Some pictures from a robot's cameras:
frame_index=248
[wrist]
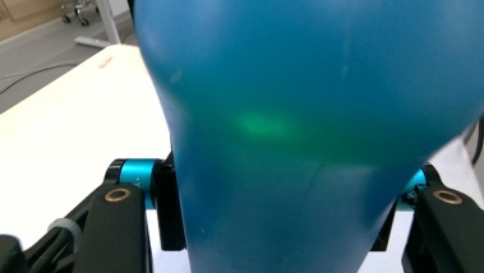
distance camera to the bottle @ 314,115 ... 4.2 cm
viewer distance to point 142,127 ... 34.5 cm
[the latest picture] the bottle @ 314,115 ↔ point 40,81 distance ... 190.2 cm
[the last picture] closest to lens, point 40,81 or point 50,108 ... point 50,108
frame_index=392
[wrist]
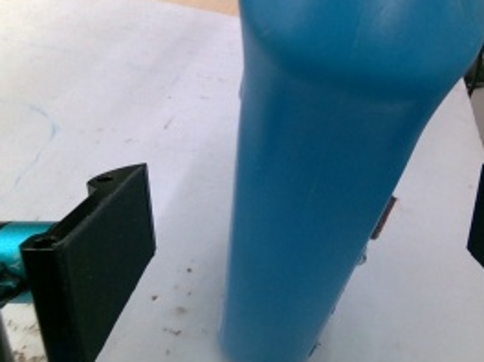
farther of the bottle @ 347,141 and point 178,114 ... point 178,114
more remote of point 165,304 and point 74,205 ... point 74,205
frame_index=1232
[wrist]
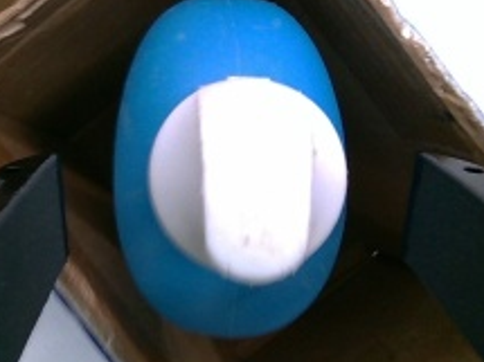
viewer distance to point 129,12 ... 15.4 cm
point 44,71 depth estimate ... 14.4 cm
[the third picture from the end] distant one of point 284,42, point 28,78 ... point 28,78
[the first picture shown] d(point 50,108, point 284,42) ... 46.7 cm
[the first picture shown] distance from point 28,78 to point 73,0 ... 83.2 cm
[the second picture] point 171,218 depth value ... 23.2 cm
